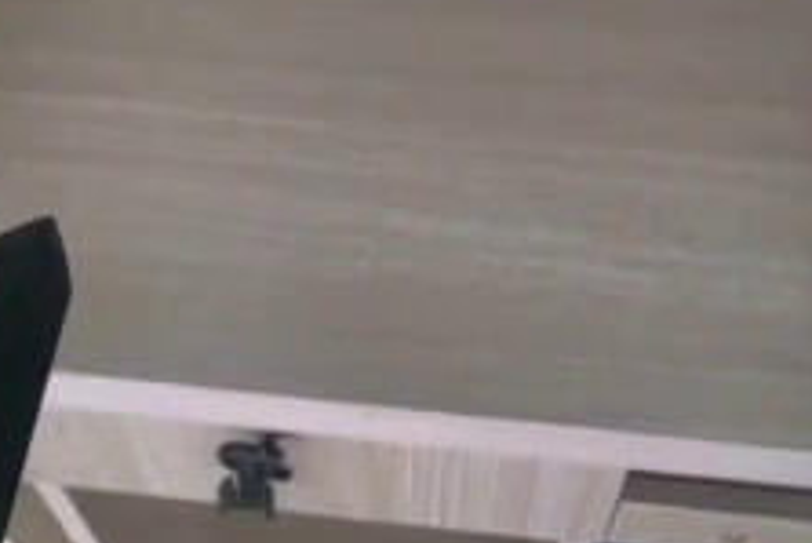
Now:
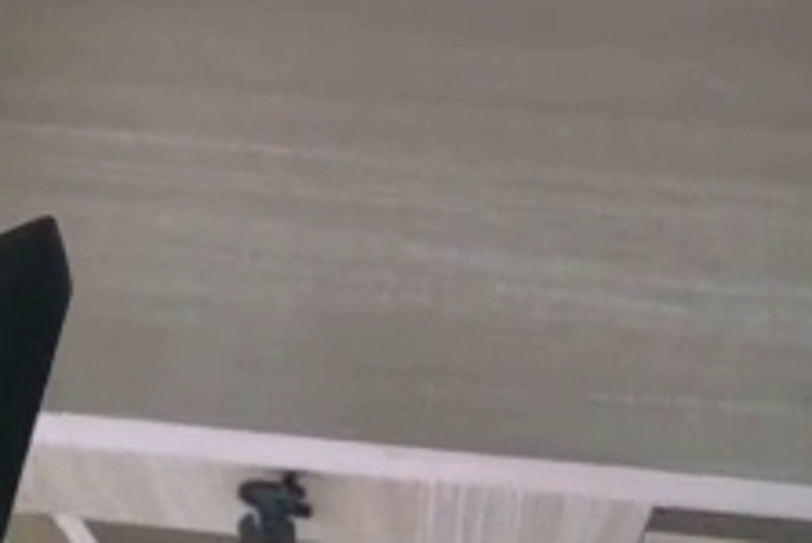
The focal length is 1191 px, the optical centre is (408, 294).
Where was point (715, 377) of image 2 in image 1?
[687, 343]
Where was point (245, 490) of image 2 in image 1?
[224, 451]
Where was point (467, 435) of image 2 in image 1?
[443, 396]
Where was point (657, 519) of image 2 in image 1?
[632, 484]
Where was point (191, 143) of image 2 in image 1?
[176, 113]
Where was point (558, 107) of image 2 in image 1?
[538, 83]
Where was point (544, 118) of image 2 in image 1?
[524, 93]
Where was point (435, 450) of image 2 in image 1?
[410, 410]
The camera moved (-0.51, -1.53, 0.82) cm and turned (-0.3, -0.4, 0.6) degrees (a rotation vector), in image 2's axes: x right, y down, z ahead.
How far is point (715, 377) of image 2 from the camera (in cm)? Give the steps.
In image 1: (687, 343)
Lens distortion: small
Without the rotation = (687, 343) rotated by (0.3, 0.4, -0.6) degrees = (696, 334)
Disparity in y = 334 − 377 = -43 px
Pixels from centre = 334 − 294 = 40 px
Depth = (focal length × move down − pixels from centre × move ahead) / disparity = (1191 × (-1.53) − 40 × 0.82) / (-43) = (-1822.23 − 32.8) / (-43) = -1855.03 / (-43) = 43.1 cm
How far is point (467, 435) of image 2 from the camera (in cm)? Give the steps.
In image 1: (443, 396)
Lens distortion: small
Without the rotation = (443, 396) rotated by (0.3, 0.4, -0.6) degrees = (452, 389)
Disparity in y = 389 − 435 = -46 px
Pixels from centre = 389 − 294 = 95 px
Depth = (focal length × move down − pixels from centre × move ahead) / disparity = (1191 × (-1.53) − 95 × 0.82) / (-46) = (-1822.23 − 77.9) / (-46) = -1900.13 / (-46) = 41.3 cm
